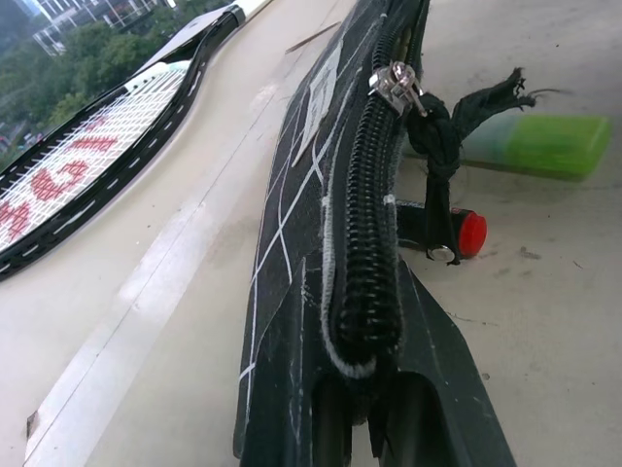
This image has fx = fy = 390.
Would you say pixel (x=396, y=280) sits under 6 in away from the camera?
yes
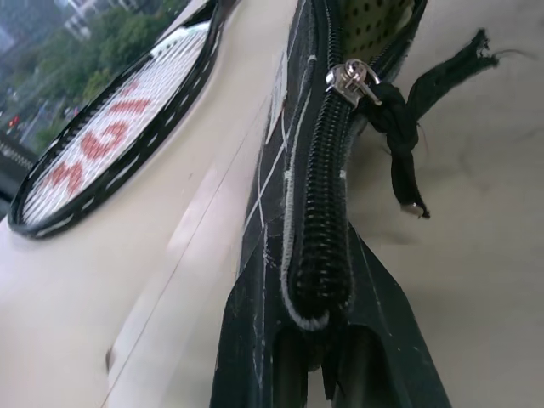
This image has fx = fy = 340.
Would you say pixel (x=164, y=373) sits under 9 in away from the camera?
yes
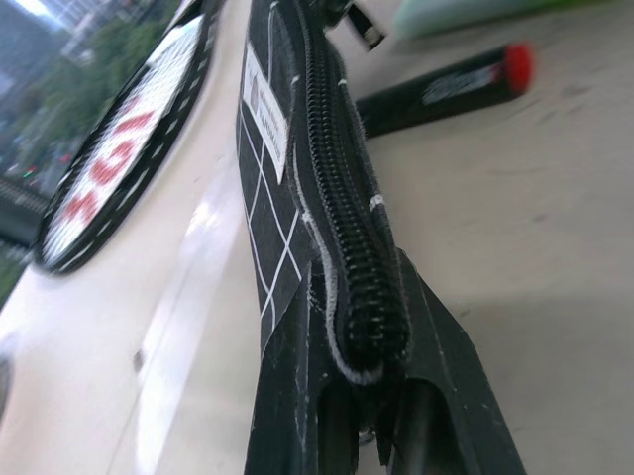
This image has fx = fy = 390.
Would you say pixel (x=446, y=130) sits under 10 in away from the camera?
yes
